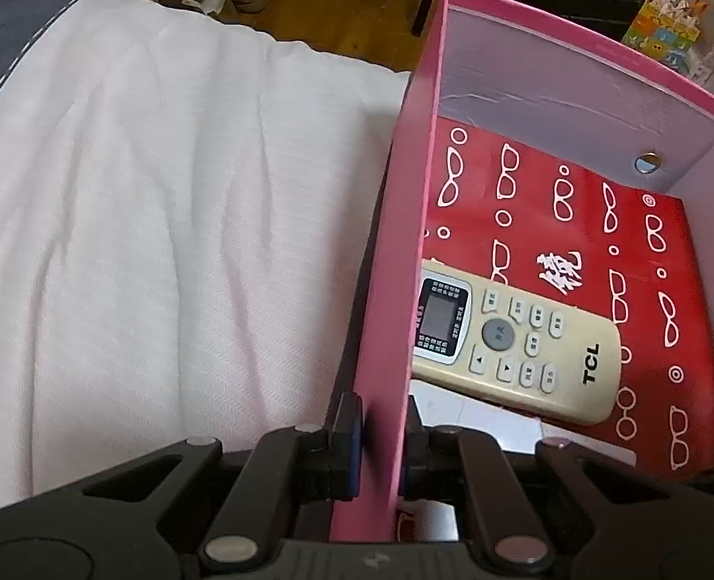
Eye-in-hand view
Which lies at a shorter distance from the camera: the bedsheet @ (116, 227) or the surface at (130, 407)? Of the bedsheet @ (116, 227) and the surface at (130, 407), the camera is closer to the surface at (130, 407).
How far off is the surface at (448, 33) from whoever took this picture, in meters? The z-distance from the camera to the surface at (448, 33) is 0.247 meters.
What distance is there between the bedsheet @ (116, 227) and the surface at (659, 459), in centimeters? Measured point to point, the bedsheet @ (116, 227) and the surface at (659, 459) are 31.8 centimeters apart.
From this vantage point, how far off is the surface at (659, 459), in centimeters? The range from the camera to the surface at (659, 459) is 21.4 centimeters.
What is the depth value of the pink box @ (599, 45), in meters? Looking through the camera, the pink box @ (599, 45) is about 0.231 meters away.
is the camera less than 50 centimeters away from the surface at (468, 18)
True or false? true
